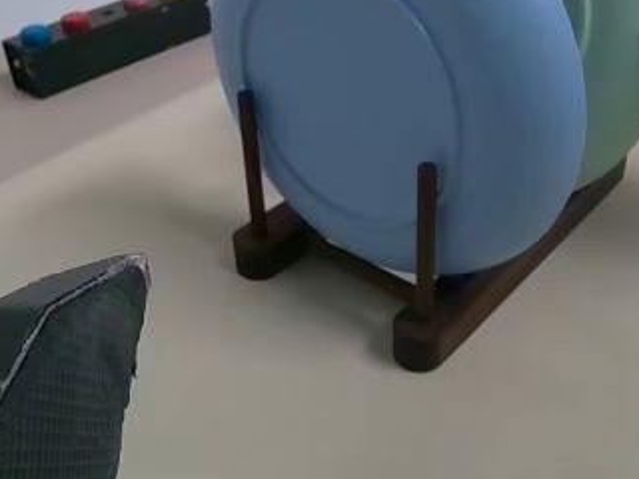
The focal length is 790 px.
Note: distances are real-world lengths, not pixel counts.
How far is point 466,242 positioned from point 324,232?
76 millimetres

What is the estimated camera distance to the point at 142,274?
104mm

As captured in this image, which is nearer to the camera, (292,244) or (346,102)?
(346,102)

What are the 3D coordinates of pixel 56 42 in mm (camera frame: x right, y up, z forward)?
(-197, 148, 593)

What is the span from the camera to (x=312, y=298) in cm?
38.5

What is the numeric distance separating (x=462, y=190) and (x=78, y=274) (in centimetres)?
22.6

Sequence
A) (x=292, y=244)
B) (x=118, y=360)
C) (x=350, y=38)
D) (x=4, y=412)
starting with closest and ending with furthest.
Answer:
(x=4, y=412) → (x=118, y=360) → (x=350, y=38) → (x=292, y=244)

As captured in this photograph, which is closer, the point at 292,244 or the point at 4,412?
the point at 4,412

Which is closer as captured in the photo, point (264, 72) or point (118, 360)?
point (118, 360)

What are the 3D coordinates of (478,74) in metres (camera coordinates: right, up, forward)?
(0.055, 0.057, 0.268)

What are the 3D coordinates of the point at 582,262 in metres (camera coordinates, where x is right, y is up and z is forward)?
(0.132, -0.012, 0.392)

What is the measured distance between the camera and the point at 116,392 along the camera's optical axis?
0.301 feet

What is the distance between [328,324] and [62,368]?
29.6cm

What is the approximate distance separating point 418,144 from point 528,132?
0.044m

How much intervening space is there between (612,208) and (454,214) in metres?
0.163

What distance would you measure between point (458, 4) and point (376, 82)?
48 millimetres

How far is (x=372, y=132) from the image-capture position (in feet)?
1.023

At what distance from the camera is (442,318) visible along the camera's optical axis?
1.103 ft

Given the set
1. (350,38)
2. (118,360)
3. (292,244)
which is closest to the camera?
(118,360)

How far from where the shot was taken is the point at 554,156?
28.1cm

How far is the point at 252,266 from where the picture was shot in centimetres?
39.1

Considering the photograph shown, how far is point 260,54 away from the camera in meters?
0.333

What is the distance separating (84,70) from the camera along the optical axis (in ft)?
2.036
